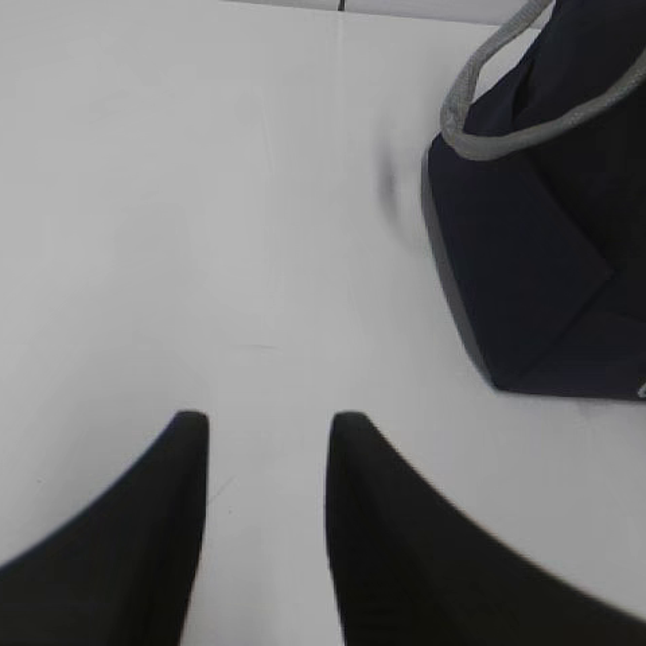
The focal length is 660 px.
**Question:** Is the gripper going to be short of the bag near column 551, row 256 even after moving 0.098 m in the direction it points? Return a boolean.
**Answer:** true

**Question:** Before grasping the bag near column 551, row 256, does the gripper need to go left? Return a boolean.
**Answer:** false

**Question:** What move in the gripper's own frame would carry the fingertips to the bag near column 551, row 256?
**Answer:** right 0.151 m; down 0.032 m; forward 0.240 m

